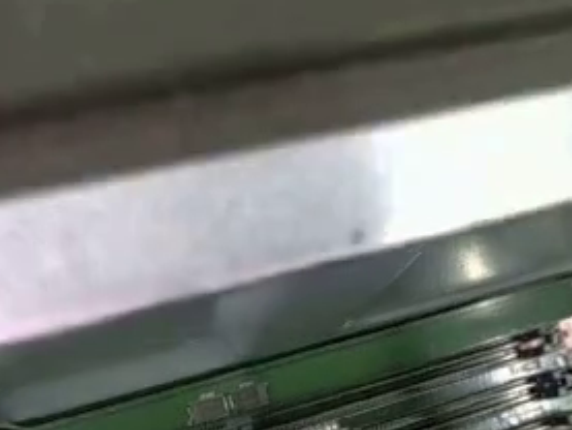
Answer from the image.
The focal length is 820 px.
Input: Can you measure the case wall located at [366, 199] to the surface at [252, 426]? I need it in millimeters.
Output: ~149 millimeters.
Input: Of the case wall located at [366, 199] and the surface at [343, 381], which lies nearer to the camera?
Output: The case wall located at [366, 199].
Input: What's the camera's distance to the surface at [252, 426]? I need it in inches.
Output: ~7 inches.
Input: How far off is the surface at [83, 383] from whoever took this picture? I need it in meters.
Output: ~0.17 meters.
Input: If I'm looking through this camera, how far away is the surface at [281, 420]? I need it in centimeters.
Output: ~18 centimeters.
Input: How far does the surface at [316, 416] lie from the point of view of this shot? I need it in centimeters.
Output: ~19 centimeters.
